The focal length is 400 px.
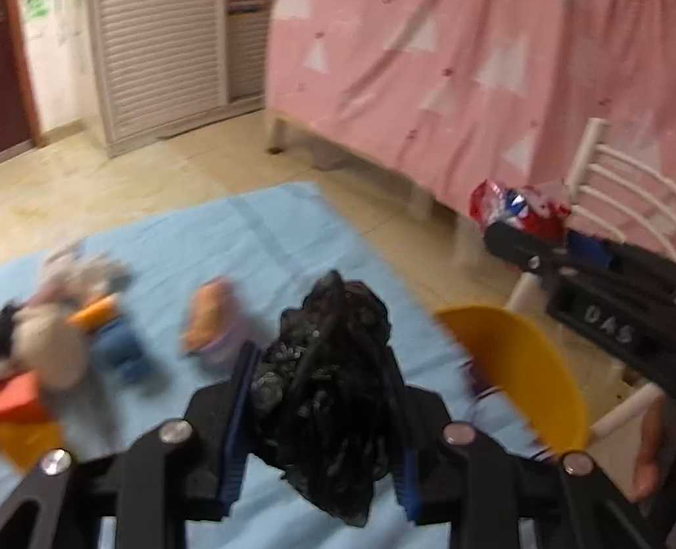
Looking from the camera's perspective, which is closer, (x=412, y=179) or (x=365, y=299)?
(x=365, y=299)

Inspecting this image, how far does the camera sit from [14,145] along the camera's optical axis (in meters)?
1.820

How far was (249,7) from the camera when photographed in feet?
6.445

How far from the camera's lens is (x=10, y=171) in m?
1.724

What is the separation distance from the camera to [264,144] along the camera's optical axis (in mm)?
2068

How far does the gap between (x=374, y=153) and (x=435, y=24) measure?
1.842 ft

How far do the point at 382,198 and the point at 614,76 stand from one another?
3.576 feet

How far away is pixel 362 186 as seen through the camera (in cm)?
181.1

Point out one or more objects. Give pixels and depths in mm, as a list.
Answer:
- yellow bin (520, 367): 458 mm

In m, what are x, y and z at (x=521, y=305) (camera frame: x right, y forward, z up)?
(0.327, 0.665, -0.056)

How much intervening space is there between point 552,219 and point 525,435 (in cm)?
13.7

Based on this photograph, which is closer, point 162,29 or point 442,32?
point 442,32

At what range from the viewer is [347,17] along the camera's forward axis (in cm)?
135.5

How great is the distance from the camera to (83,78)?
1.680m

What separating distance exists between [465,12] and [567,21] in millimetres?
357

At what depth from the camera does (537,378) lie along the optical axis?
17.19 inches

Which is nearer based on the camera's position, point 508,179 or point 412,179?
point 508,179

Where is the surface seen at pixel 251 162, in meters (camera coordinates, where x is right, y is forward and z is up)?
(-0.423, 1.915, 0.556)
